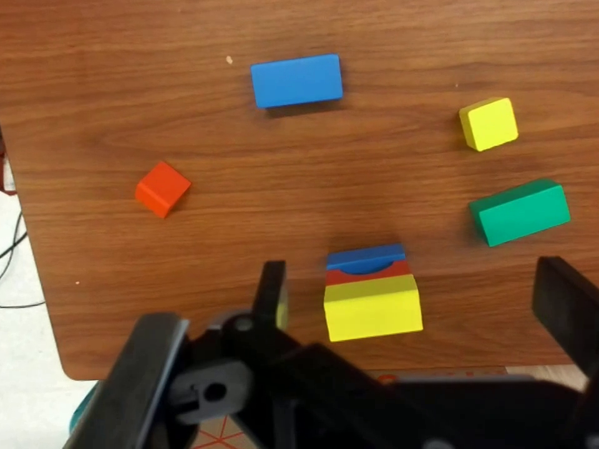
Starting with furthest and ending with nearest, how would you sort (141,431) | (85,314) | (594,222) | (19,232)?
(19,232)
(85,314)
(594,222)
(141,431)

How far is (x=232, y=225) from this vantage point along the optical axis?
37.7 centimetres

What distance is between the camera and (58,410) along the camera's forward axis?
1.439 metres

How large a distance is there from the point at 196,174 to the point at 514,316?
283 millimetres

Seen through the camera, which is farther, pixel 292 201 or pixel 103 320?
pixel 103 320

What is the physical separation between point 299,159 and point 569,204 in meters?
0.210

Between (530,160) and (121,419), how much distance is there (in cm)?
33.1

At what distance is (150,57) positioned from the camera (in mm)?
347

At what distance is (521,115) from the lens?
12.72 inches

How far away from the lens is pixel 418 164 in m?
0.343

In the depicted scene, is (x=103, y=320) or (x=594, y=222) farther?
(x=103, y=320)

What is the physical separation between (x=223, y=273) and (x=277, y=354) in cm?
29.9

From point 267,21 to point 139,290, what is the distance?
0.798 feet

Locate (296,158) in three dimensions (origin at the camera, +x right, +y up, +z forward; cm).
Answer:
(-0.2, 5.1, 35.4)

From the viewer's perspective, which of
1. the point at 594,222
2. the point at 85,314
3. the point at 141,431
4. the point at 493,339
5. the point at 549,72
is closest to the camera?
the point at 141,431

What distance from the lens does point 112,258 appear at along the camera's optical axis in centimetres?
39.9

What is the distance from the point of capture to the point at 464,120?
31.4 centimetres

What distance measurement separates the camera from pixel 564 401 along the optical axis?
0.085m

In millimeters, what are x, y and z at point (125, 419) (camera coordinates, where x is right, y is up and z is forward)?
(-31, -35, 85)

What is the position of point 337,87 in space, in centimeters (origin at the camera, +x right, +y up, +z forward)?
(2.6, 9.1, 30.5)

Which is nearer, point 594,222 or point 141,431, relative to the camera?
point 141,431

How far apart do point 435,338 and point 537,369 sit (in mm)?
93

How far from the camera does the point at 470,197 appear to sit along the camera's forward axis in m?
0.345
